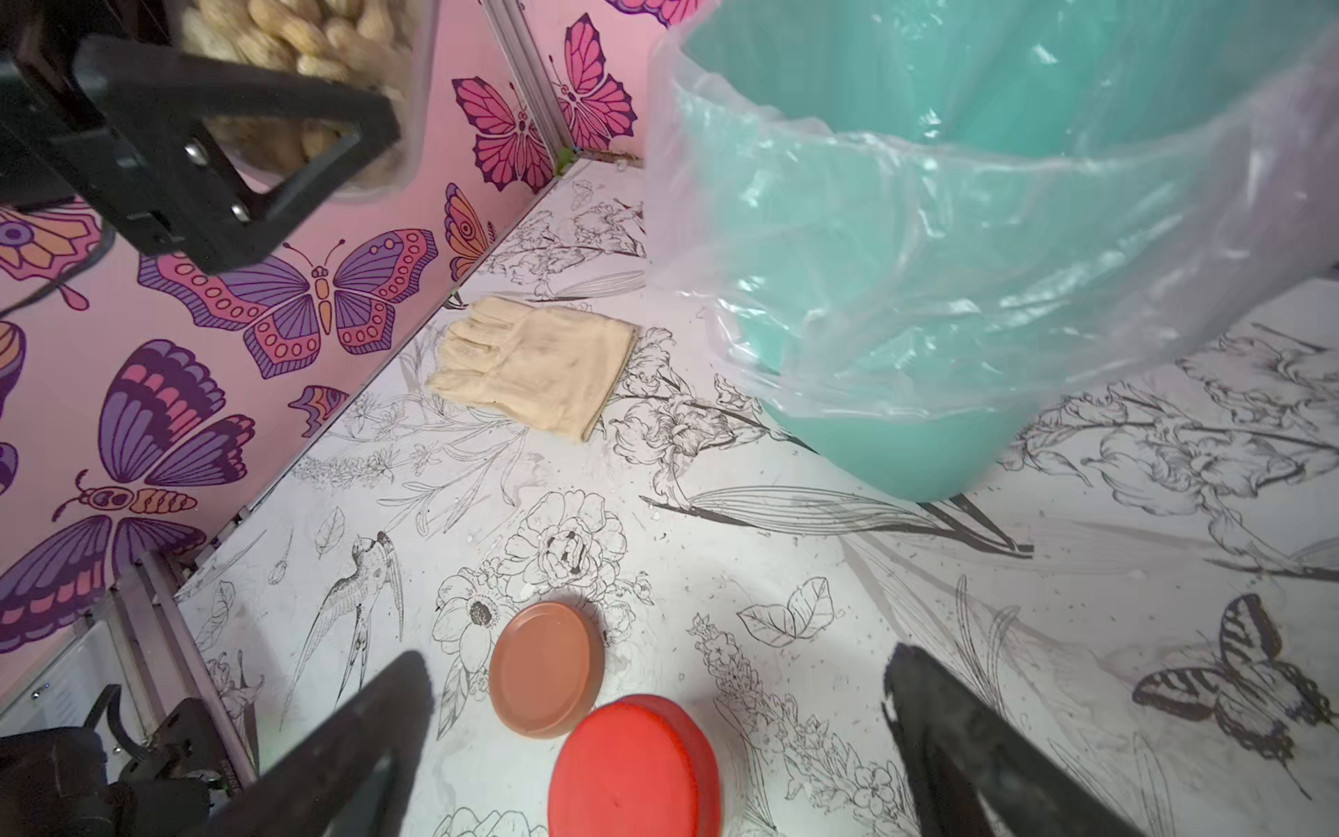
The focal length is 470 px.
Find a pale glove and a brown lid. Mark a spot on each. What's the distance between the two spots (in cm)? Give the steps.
Pale glove: at (527, 361), depth ≈ 50.5 cm
Brown lid: at (546, 672), depth ≈ 33.2 cm
Difference in the image plane ≈ 23.0 cm
Depth difference = 50.5 - 33.2 = 17.3 cm
Distance = √(difference in the image plane² + depth difference²) = √(23.0² + 17.3²) = 28.8 cm
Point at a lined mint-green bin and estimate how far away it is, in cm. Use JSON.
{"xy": [973, 201], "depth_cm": 13.2}
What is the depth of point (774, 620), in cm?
32.5
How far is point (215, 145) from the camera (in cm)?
15.4
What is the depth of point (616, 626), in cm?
35.2
